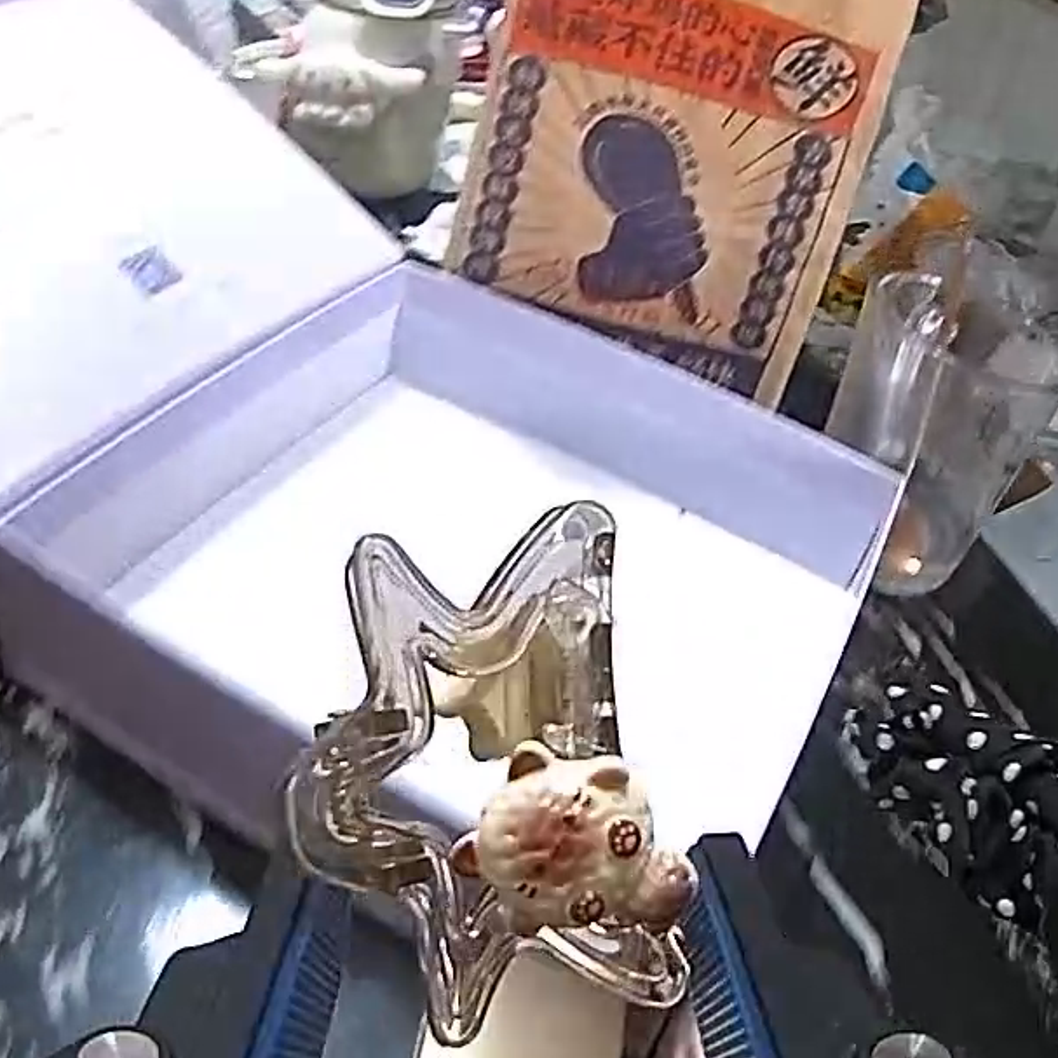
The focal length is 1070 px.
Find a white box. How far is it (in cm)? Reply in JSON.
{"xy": [154, 354], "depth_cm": 33.4}
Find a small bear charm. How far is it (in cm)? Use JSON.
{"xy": [560, 842], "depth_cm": 10.0}
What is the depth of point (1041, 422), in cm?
35.6
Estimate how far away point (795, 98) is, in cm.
36.5
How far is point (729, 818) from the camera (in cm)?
31.8
